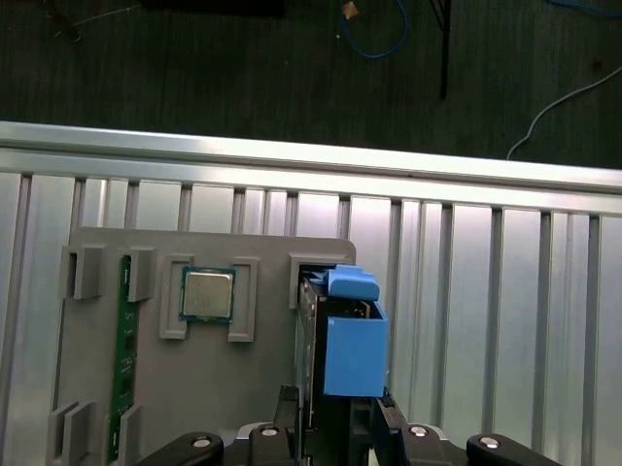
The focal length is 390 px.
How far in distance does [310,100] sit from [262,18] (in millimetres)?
284

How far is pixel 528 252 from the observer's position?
295mm

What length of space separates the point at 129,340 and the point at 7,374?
0.324 ft

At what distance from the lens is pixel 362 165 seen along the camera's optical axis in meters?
0.290

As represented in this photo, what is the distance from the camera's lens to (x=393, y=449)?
0.109 metres

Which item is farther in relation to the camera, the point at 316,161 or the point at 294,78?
the point at 294,78

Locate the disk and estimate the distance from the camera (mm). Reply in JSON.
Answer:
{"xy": [350, 349], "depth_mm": 123}

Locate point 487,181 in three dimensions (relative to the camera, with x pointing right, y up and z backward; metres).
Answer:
(0.138, 0.044, -0.299)

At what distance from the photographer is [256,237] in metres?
0.277

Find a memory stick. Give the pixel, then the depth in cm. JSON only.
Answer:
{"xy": [125, 330], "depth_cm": 25.3}

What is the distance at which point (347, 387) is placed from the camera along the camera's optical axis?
0.401 ft

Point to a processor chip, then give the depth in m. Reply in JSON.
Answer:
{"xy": [207, 295], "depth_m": 0.262}

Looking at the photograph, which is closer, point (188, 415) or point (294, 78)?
point (188, 415)

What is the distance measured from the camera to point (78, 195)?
281 millimetres

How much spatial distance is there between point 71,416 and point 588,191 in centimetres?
40.8

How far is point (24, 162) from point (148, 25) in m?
1.034

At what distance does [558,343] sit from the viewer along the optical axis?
0.957 ft

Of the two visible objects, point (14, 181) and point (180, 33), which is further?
point (180, 33)

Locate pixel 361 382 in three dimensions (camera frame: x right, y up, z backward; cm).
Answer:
(1.6, -4.7, -12.3)

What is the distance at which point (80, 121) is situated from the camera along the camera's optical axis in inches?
42.56

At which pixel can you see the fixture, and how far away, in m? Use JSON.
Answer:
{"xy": [261, 262], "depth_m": 0.276}
